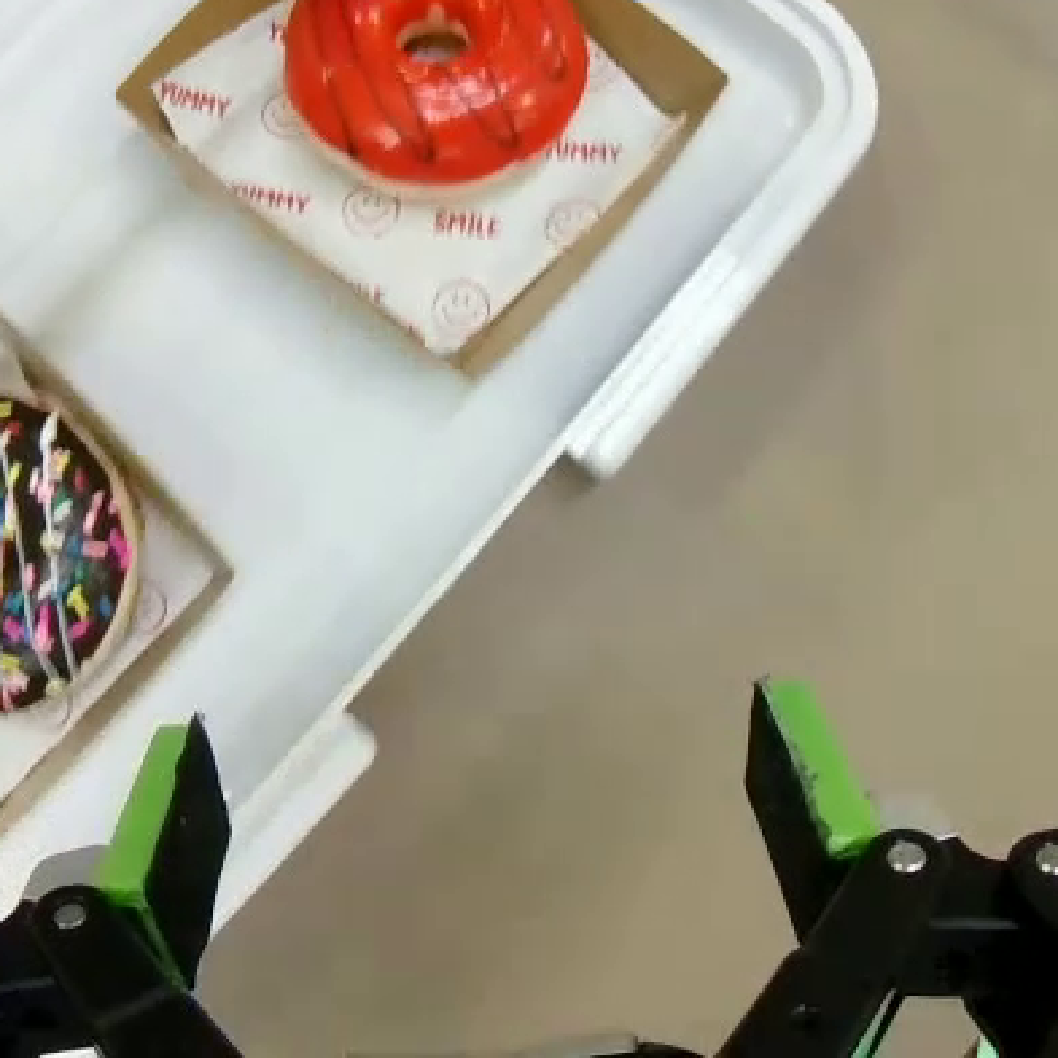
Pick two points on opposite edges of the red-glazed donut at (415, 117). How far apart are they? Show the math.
Real span ~ 9.1 cm
Opposite edges: (286, 57), (585, 57)
Span in pixels = 585 - 286 = 299 px
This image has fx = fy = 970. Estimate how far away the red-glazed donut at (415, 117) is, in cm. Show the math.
Distance from the camera = focal length * real span / span in pixels = 970 * 9.1 / 299 = 29.5 cm
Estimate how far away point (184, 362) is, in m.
0.293
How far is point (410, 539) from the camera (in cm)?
28.4
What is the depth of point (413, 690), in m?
0.287
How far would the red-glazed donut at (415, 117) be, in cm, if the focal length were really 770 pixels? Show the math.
Distance from the camera = focal length * real span / span in pixels = 770 * 9.1 / 299 = 23.4 cm
